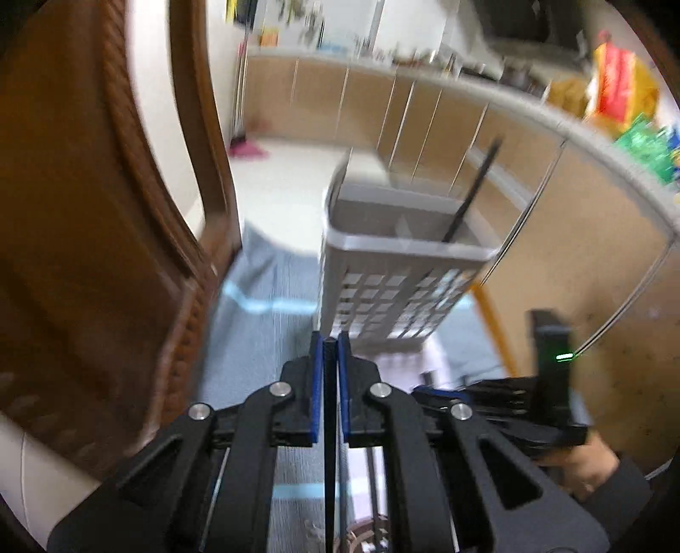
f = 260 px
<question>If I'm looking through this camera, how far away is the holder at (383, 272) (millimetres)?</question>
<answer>Maybe 182 mm.</answer>
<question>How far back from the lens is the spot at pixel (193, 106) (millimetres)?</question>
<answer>It's roughly 170 mm from the lens.</answer>
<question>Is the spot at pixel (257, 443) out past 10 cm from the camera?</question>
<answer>no</answer>
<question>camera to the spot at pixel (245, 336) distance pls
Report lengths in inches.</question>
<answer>Estimated at 10 in.</answer>
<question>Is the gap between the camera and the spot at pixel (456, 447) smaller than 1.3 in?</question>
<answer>no</answer>
